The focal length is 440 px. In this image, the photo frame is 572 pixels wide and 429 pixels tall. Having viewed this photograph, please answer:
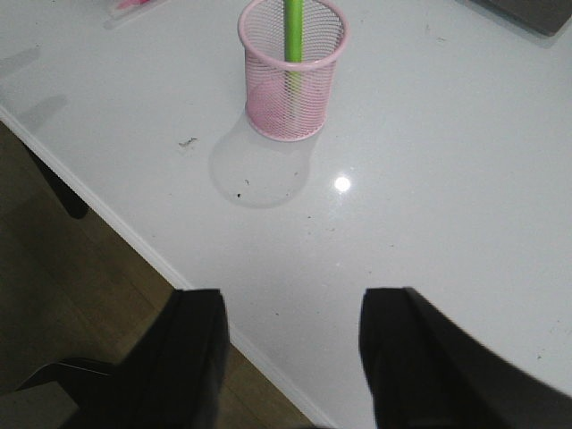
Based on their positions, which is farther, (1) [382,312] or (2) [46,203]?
(2) [46,203]

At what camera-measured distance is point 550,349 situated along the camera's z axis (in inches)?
13.40

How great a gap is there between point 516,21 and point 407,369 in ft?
1.847

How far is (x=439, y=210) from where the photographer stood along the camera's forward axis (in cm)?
39.5

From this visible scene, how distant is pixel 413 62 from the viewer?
48.4 cm

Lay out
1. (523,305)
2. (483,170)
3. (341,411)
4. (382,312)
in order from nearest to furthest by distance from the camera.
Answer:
(382,312) < (341,411) < (523,305) < (483,170)

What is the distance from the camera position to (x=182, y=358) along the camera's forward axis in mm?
86

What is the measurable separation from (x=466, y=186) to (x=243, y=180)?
0.205m

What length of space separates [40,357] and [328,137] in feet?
3.305

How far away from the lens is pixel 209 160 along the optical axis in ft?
1.336

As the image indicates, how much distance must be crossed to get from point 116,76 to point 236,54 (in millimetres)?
125

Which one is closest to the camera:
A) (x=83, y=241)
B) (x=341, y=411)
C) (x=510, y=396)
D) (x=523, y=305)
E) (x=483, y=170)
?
(x=510, y=396)

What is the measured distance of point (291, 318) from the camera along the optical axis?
34.1cm

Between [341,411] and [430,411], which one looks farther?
[341,411]

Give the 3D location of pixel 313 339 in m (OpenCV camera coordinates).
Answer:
(0.023, 0.102, 0.334)

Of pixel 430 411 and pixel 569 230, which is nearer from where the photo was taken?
pixel 430 411

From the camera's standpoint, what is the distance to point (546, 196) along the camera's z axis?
0.408 m

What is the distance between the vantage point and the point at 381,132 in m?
0.434

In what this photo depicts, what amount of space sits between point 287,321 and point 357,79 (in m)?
0.266

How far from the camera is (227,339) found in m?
0.113

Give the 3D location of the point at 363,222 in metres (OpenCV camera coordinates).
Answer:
(0.070, 0.016, 0.385)

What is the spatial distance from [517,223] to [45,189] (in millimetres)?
1282

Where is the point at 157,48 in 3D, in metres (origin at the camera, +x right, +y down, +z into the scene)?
(-0.134, -0.166, 0.473)
